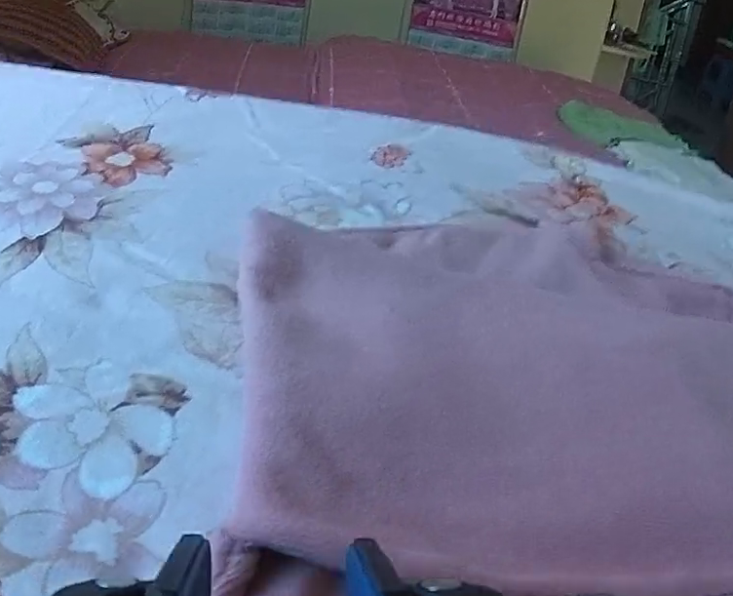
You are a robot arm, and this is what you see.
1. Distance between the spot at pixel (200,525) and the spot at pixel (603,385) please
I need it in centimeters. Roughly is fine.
Approx. 17 centimeters.
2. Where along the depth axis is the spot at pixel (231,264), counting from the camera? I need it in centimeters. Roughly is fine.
Approx. 32 centimeters.
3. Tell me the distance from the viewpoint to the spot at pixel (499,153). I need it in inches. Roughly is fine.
Approx. 20 inches.
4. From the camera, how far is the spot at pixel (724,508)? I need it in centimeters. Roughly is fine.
Approx. 23 centimeters.
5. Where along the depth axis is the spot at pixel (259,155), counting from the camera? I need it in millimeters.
Approx. 434 millimeters.
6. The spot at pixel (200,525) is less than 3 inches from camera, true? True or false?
False.
